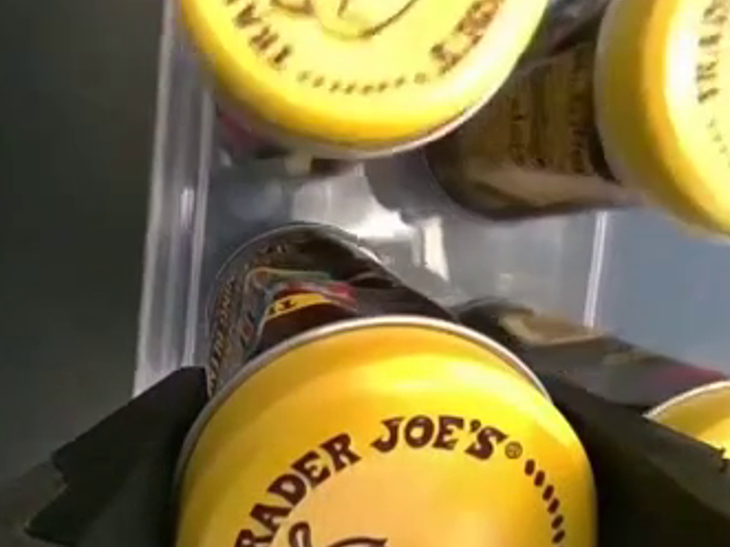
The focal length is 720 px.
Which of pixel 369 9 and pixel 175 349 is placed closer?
pixel 369 9

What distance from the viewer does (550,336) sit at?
16.4 centimetres

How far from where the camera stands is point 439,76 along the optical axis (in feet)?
0.30

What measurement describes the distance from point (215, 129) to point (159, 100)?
0.059 ft

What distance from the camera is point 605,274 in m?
0.23

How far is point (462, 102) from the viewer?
9.4 centimetres

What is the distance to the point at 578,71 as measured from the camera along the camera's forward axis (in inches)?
4.64

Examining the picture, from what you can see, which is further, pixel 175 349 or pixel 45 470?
pixel 175 349

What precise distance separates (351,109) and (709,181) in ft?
0.17

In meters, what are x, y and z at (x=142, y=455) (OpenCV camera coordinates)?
(-0.024, 0.020, 0.076)

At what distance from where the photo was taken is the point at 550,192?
0.15m

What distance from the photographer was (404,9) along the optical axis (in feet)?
0.30

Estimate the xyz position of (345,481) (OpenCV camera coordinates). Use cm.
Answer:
(-0.2, 2.2, 7.6)

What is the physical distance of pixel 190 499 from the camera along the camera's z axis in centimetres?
7.6

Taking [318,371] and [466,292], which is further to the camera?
[466,292]

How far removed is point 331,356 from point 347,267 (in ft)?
0.17

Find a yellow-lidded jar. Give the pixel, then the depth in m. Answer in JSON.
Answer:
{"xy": [380, 519], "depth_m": 0.078}
